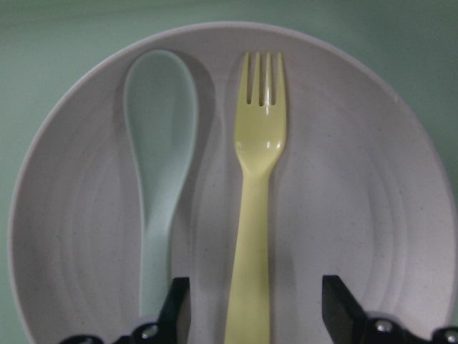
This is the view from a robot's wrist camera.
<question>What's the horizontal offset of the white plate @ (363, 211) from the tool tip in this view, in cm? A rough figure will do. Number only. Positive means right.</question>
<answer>5</answer>
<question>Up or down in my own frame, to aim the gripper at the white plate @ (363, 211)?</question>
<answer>up</answer>
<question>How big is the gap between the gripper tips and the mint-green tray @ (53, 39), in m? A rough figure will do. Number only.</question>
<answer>0.17</answer>
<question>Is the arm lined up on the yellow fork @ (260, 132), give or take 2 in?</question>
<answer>no</answer>
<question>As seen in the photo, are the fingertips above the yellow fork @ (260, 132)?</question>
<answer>no</answer>
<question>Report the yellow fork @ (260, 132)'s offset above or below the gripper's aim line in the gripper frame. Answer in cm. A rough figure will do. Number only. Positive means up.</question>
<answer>8</answer>
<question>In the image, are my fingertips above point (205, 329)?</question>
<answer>yes</answer>
